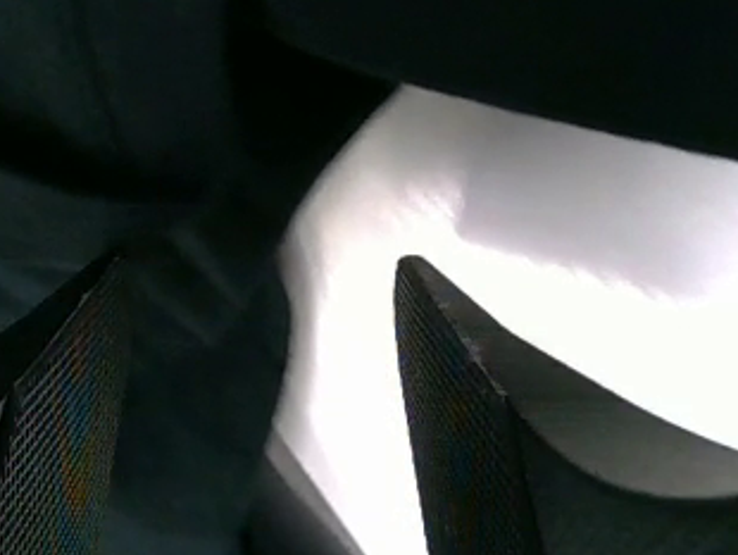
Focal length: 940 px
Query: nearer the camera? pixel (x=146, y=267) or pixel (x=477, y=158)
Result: pixel (x=477, y=158)
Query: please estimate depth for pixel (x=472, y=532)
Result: 9.9 cm
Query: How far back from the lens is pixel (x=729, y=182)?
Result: 13.4 cm
